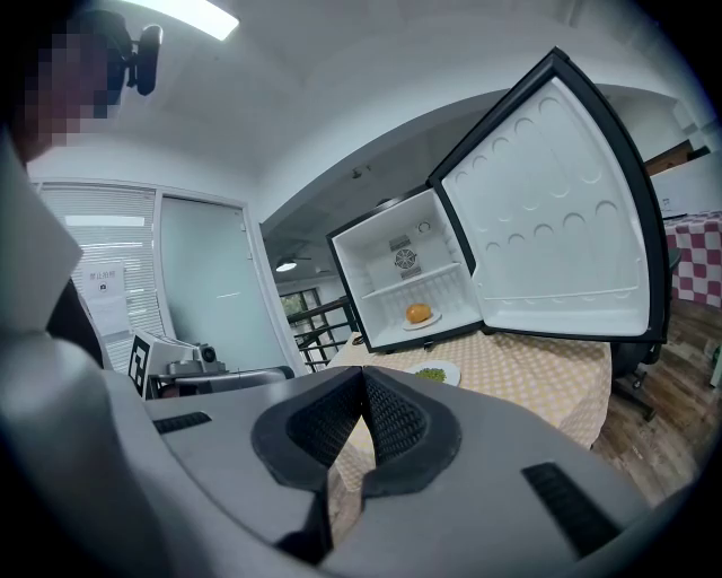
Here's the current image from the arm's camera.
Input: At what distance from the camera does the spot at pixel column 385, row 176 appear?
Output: 2.96 m
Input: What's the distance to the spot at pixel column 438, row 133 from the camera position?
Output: 2.14 m
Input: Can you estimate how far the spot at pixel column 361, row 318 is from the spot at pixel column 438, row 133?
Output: 3.32 m
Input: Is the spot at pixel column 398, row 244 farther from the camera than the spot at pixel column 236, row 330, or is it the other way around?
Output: the spot at pixel column 236, row 330
